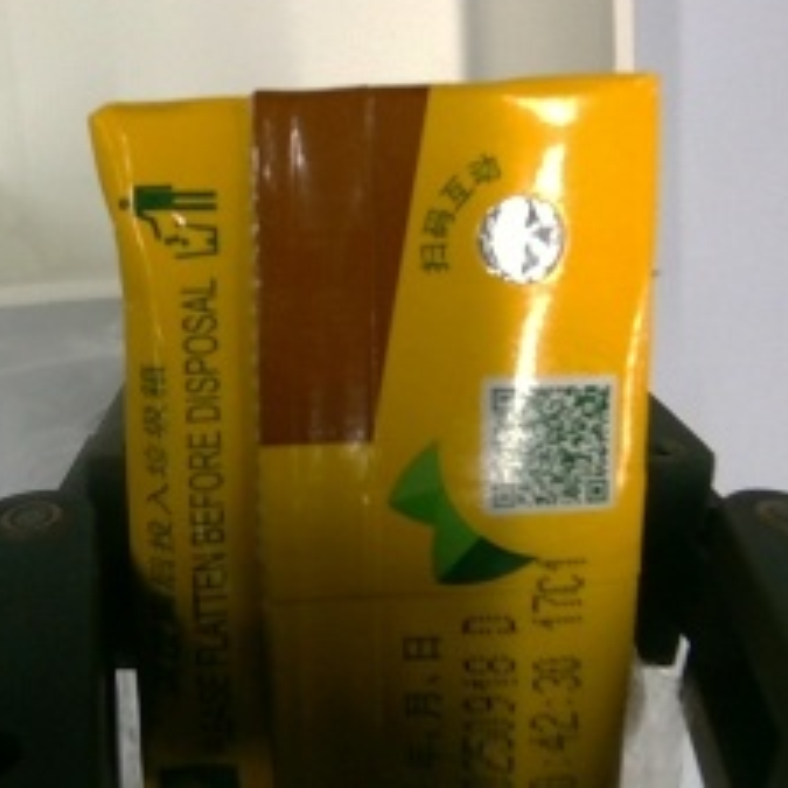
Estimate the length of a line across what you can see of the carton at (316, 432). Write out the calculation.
Actual span ≈ 4.4 cm
Endpoints: (127, 432), (642, 432)
Span in pixels = 642 - 127 = 515 px
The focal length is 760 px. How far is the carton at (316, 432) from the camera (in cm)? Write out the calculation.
Depth = focal length · actual span / span in pixels = 760 · 4.4 / 515 = 6.5 cm
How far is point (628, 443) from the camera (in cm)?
6.5
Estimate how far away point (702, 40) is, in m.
0.261
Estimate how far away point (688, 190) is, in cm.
26.7
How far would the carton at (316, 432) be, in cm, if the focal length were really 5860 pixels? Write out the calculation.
Depth = focal length · actual span / span in pixels = 5860 · 4.4 / 515 = 50.1 cm
